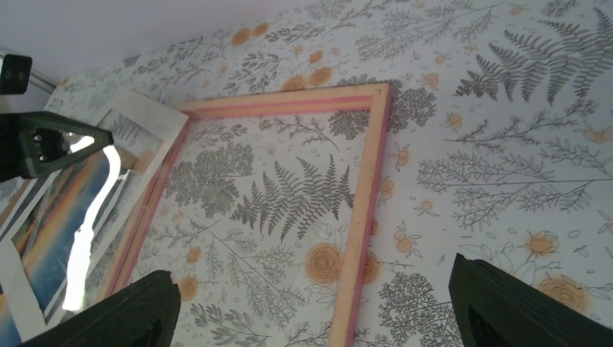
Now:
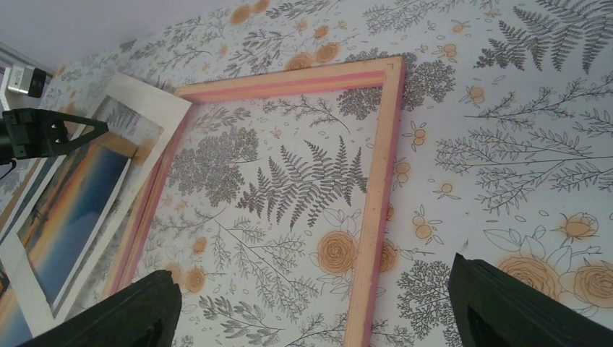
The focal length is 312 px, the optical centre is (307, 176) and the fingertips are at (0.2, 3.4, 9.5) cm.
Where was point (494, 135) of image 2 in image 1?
[470, 158]
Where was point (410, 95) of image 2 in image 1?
[395, 119]
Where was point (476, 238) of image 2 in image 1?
[452, 252]
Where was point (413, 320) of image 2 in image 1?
[392, 328]
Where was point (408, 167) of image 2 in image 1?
[391, 185]
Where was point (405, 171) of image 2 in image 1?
[389, 189]
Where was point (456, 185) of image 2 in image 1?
[435, 203]
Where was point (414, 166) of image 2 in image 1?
[397, 184]
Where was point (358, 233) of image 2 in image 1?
[344, 245]
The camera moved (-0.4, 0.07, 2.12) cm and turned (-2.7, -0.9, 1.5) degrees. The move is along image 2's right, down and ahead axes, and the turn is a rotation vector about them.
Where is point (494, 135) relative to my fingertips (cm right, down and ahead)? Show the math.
Same point in image 1: (470, 158)
Lens distortion: small
With the camera's turn undone = (470, 158) rotated by (2.7, 0.9, -1.5) degrees = (476, 139)
Disparity in x = 476 - 494 = -18 px
Pixels from centre = 476 - 307 = 169 px
Depth = (focal length * move right - pixels from centre * move ahead) / disparity = (312 * (-0.4) - 169 * 2.12) / (-18) = (-124.8 - 358.28) / (-18) = -483.08 / (-18) = 26.8 cm
Right of the camera ~ 16.3 cm
Down from the camera ~ -3.5 cm
Offset = (right, down, depth) - fingertips = (16.3, -3.5, 26.8) - (0.2, 3.4, 9.5) = (16.1, -6.9, 17.3) cm
Between the fingers? no
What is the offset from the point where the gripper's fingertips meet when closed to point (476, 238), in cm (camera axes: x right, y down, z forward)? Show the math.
Same point in image 1: (452, 252)
Lens distortion: small
With the camera's turn undone = (452, 252) rotated by (2.7, 0.9, -1.5) degrees = (458, 233)
Disparity in x = 458 - 476 = -18 px
Pixels from centre = 458 - 307 = 151 px
Depth = (focal length * move right - pixels from centre * move ahead) / disparity = (312 * (-0.4) - 151 * 2.12) / (-18) = (-124.8 - 320.12) / (-18) = -444.92 / (-18) = 24.7 cm
Right of the camera ~ 13.5 cm
Down from the camera ~ 5.0 cm
Offset = (right, down, depth) - fingertips = (13.5, 5.0, 24.7) - (0.2, 3.4, 9.5) = (13.3, 1.6, 15.2) cm
Between the fingers? no
